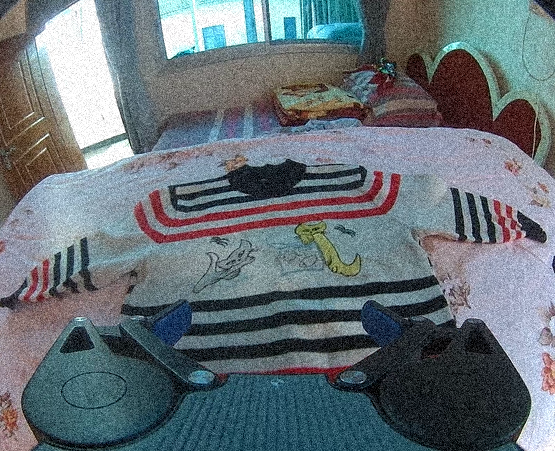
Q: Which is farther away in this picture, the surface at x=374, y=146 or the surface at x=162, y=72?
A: The surface at x=162, y=72
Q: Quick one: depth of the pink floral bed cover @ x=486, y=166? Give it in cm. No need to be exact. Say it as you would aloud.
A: Fifty centimetres
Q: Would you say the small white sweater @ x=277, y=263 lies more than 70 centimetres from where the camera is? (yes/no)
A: No
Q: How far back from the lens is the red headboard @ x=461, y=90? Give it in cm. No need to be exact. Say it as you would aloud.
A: One hundred eleven centimetres
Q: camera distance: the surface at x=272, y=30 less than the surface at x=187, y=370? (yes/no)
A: No
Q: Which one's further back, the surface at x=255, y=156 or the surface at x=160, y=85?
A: The surface at x=160, y=85
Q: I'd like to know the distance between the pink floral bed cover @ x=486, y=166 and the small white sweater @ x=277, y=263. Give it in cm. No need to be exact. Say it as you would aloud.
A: Sixty-one centimetres
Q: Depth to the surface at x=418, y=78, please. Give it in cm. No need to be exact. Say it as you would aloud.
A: One hundred forty-nine centimetres
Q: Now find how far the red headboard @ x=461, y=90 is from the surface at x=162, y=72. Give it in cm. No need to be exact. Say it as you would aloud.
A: Two hundred eleven centimetres
